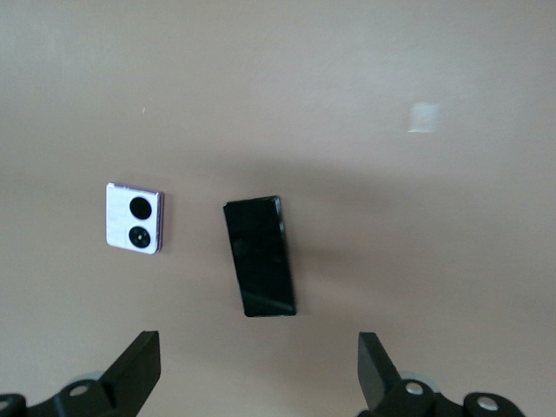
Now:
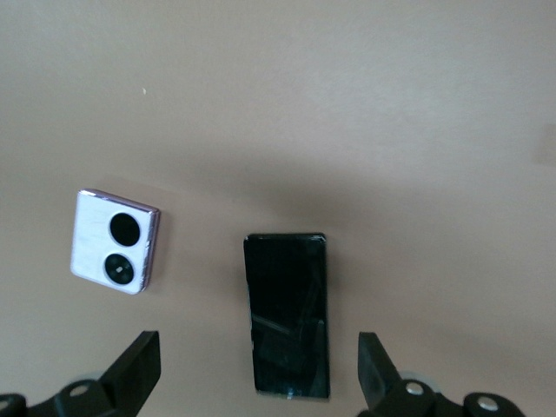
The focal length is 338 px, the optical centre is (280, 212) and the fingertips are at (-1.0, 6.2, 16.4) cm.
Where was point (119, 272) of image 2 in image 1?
[140, 239]
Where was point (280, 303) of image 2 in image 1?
[253, 248]
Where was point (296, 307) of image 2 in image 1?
[264, 249]
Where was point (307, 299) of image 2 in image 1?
[271, 243]
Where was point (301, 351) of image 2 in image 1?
[271, 281]
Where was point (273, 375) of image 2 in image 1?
[255, 301]
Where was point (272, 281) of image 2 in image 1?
[245, 233]
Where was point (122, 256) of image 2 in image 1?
[141, 227]
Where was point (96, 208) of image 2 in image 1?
[119, 195]
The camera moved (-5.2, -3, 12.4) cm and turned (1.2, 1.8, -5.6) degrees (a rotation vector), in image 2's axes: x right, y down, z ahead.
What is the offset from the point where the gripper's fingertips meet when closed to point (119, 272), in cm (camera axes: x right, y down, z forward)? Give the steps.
Same point in image 1: (140, 239)
Lens distortion: small
With the camera's turn undone = (140, 239) rotated by (-1.2, -1.8, 5.6) degrees = (125, 232)
Disparity in y = 232 - 272 = -40 px
Pixels from centre = 232 - 212 = 20 px
Depth = (focal length × move down - pixels from centre × move ahead) / disparity = (338 × (-3) - 20 × 12.4) / (-40) = (-1014 - 248) / (-40) = -1262 / (-40) = 31.6 cm
Right of the camera ≈ -15.2 cm
Down from the camera ≈ 5.6 cm
From the fingertips = (right, down, depth) - fingertips = (-15.2, 5.6, 31.6) - (-1.0, 6.2, 16.4) = (-14.2, -0.6, 15.2) cm
Would closing now pinch that exact spot? no
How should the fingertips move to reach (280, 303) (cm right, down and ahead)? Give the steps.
Same point in image 1: (253, 248)
Lens distortion: small
With the camera's turn undone = (253, 248) rotated by (-1.2, -1.8, 5.6) degrees = (238, 252)
Disparity in y = 252 - 303 = -51 px
Pixels from centre = 252 - 212 = 40 px
Depth = (focal length × move down - pixels from centre × move ahead) / disparity = (338 × (-3) - 40 × 12.4) / (-51) = (-1014 - 496) / (-51) = -1510 / (-51) = 29.6 cm
Right of the camera = (x - centre x) × depth / focal length = (280 - 280) × 29.6 / 338 = 0.0 cm
Down from the camera = (y - centre y) × depth / focal length = (303 - 212) × 29.6 / 338 = 8.0 cm
From the fingertips = (right, down, depth) - fingertips = (0.0, 8.0, 29.6) - (-1.0, 6.2, 16.4) = (1.0, 1.8, 13.2) cm
Would closing now pinch that exact spot? no
